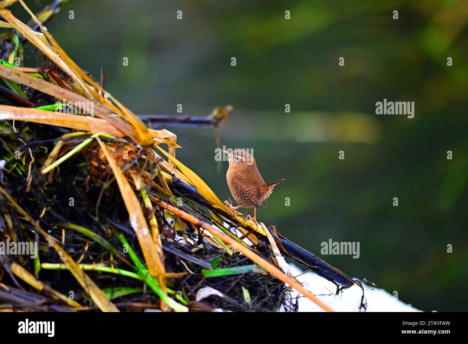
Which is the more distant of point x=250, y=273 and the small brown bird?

The small brown bird.

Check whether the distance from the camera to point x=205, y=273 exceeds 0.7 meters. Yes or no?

no

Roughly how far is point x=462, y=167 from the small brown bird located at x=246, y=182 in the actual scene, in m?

Looks like 0.441 meters.

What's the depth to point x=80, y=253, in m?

Approximately 0.406 meters.

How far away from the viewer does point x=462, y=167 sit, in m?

Looks like 0.979 meters.

